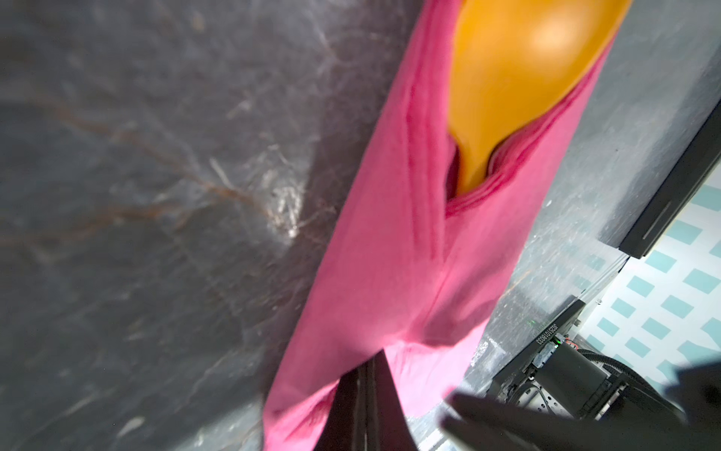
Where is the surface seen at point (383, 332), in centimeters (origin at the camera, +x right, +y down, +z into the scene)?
(0.6, 3.3, 7.8)

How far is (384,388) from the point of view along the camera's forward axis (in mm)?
72

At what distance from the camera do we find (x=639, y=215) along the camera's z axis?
0.324 metres

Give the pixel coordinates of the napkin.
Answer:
(389, 254)

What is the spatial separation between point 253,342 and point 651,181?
394mm

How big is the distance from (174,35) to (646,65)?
0.195m

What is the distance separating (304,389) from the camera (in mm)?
77

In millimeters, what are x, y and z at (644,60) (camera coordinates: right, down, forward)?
(135, -71, 121)

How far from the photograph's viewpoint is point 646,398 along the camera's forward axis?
0.250 m

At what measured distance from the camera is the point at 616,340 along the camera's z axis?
535 mm

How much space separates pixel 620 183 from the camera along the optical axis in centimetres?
20.0

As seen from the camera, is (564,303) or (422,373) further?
(564,303)

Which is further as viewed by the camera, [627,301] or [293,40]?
[627,301]

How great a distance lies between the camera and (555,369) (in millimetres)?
311

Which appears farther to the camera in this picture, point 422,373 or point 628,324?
point 628,324

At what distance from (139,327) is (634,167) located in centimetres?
30.7

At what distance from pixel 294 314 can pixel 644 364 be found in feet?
2.527

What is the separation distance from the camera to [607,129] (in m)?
0.134

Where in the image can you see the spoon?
(519, 70)
